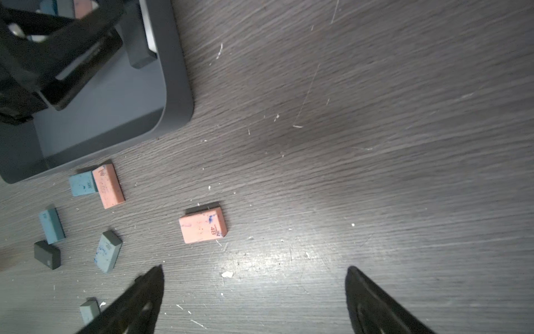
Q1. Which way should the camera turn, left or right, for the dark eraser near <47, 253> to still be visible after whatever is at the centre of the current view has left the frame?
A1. Left

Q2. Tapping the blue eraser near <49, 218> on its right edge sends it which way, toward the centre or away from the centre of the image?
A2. Away from the centre

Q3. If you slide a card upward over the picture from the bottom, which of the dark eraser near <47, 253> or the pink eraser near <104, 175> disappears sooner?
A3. The dark eraser

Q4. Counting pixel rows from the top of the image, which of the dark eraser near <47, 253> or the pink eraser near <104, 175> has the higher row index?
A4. The dark eraser

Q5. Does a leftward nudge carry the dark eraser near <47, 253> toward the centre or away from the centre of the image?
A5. Away from the centre

